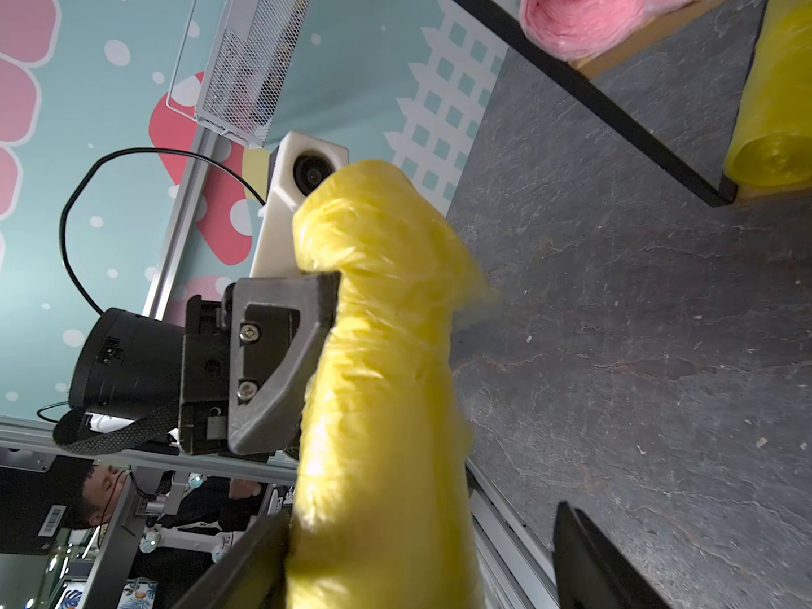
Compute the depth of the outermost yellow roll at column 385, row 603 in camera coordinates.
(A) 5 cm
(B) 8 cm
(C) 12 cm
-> B
